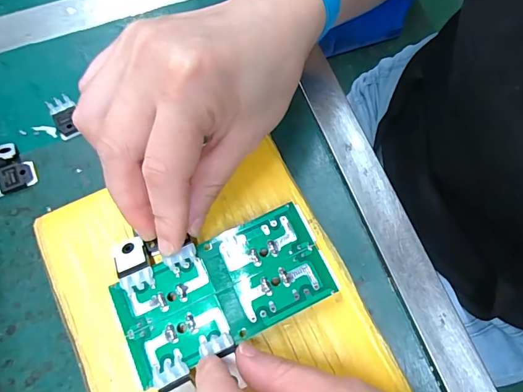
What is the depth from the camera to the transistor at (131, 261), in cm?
20.0
